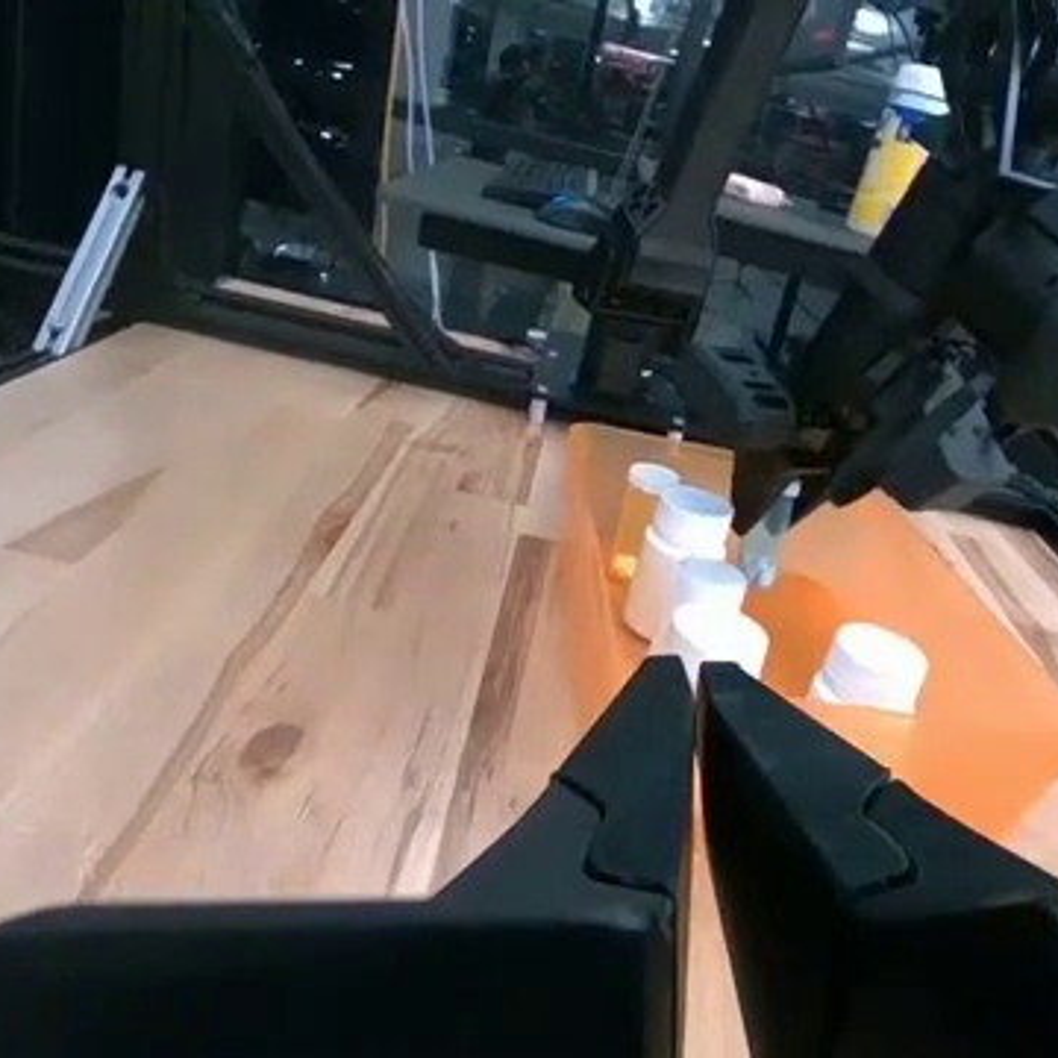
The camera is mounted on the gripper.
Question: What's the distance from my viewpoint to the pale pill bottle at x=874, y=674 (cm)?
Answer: I'd estimate 34.4 cm.

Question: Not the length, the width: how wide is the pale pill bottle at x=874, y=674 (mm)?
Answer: That'd be about 38 mm.

